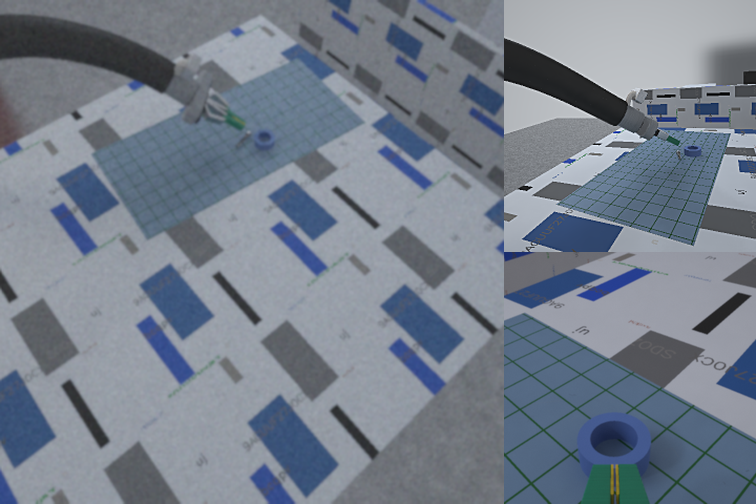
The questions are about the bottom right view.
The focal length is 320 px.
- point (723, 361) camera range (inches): 13
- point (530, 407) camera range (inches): 10
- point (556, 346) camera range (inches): 13
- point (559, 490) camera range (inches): 8
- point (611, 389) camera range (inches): 11
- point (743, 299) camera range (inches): 17
